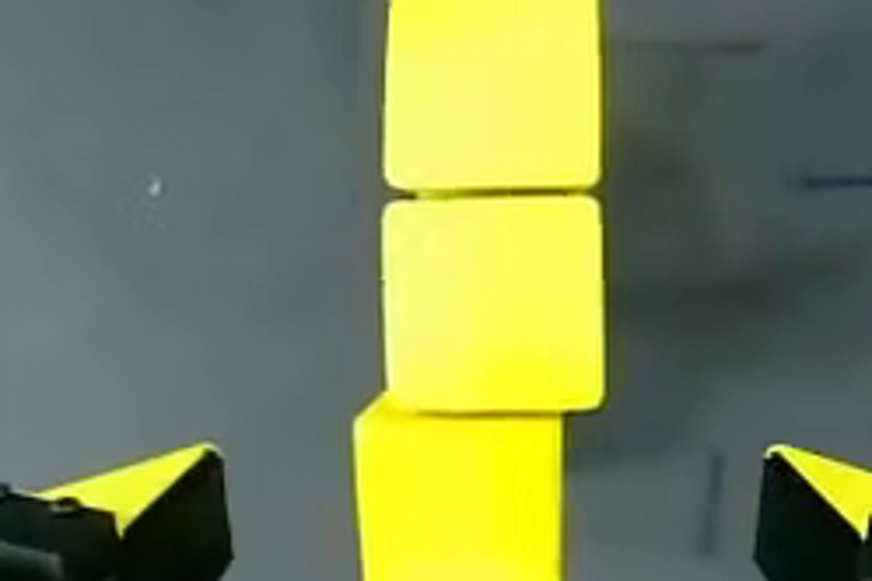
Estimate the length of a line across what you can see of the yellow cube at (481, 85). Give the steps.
Actual size ≈ 3.0 cm
Endpoints: (386, 85), (600, 85)
Size in pixels = 600 − 386 = 214 px
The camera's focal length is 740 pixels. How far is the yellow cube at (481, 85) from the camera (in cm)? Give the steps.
Depth = focal length × actual size / size in pixels = 740 × 3.0 / 214 = 10.4 cm
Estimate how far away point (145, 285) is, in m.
0.198
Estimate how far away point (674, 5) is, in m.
0.190
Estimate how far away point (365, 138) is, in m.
0.195
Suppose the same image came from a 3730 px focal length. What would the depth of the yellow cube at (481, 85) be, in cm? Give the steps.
Depth = focal length × actual size / size in pixels = 3730 × 3.0 / 214 = 52.3 cm
